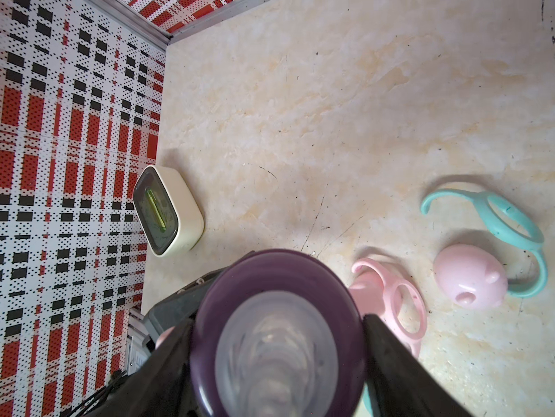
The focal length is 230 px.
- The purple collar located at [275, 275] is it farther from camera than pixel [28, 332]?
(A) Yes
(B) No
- (B) No
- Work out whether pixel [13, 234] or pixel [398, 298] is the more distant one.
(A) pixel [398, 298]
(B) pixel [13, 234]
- (B) pixel [13, 234]
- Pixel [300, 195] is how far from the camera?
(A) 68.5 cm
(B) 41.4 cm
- (B) 41.4 cm
